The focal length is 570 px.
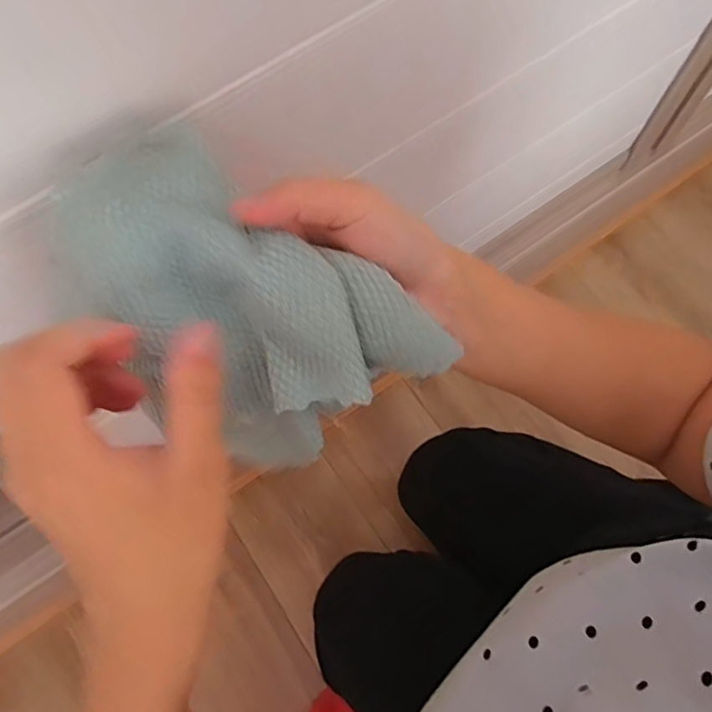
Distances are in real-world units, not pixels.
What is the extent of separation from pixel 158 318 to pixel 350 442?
633 mm

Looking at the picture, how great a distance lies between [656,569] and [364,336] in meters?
0.17

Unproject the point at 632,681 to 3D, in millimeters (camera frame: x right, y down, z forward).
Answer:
(115, 135, 237)

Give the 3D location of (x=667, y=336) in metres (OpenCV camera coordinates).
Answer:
(0.175, -0.011, 0.321)

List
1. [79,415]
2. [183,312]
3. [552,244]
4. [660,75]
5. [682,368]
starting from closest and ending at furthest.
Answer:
1. [79,415]
2. [183,312]
3. [682,368]
4. [660,75]
5. [552,244]

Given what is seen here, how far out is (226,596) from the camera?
803 millimetres

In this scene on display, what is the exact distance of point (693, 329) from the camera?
90.2 centimetres

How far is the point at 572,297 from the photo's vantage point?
3.102ft

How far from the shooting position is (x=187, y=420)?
0.20 m

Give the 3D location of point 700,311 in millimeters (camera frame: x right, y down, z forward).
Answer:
(547, -71, 903)

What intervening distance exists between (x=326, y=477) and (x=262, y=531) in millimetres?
120

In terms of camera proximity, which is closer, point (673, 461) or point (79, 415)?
point (79, 415)

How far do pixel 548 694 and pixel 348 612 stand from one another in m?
0.31

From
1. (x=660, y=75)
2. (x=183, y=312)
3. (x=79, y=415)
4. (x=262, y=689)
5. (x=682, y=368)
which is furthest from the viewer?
(x=262, y=689)

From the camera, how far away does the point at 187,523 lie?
0.20m

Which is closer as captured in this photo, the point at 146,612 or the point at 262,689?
the point at 146,612

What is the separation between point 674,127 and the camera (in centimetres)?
74.7

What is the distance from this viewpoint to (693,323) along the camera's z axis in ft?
2.95

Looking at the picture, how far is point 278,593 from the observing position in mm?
806

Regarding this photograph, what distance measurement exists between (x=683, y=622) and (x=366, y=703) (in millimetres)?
371

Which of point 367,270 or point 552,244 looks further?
point 552,244

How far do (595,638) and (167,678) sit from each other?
0.621 feet

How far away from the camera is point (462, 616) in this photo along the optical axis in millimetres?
586
